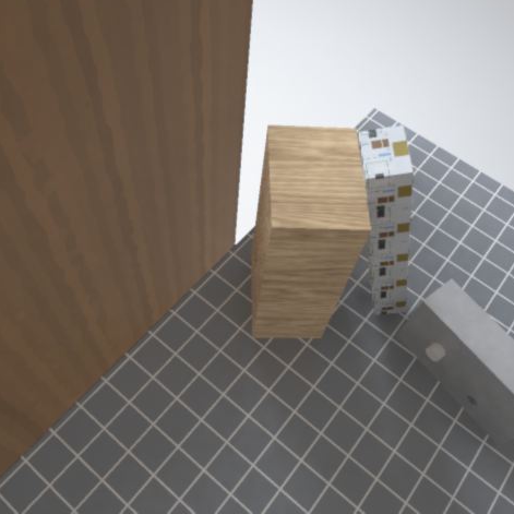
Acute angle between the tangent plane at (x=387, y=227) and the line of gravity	0°
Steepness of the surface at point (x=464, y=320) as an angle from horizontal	0°
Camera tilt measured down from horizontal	59°
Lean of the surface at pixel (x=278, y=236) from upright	0°
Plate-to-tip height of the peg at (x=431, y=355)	1 cm
